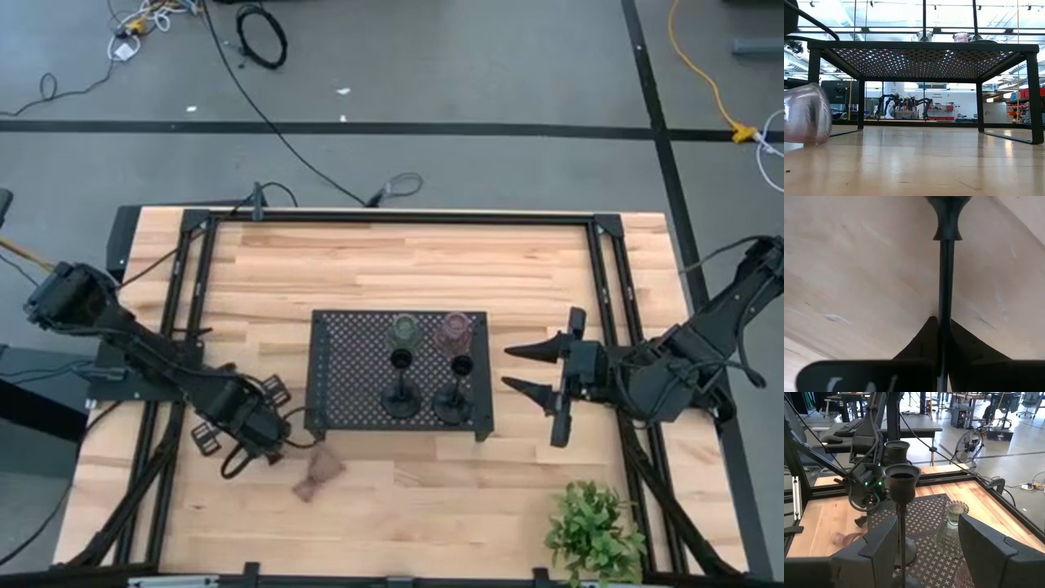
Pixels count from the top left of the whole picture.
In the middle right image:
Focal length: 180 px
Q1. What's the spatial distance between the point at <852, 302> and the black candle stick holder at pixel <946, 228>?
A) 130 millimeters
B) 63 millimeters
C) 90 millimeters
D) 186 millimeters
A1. B) 63 millimeters

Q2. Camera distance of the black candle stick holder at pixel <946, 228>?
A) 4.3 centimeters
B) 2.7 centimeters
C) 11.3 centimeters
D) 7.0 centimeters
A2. D) 7.0 centimeters

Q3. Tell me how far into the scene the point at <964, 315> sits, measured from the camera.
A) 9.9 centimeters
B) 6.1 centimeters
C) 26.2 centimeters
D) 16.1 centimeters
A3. A) 9.9 centimeters

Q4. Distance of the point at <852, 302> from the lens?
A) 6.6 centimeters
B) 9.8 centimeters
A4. B) 9.8 centimeters

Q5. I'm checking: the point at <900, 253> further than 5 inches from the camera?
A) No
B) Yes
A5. A) No

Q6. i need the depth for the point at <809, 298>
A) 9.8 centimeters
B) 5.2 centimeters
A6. A) 9.8 centimeters

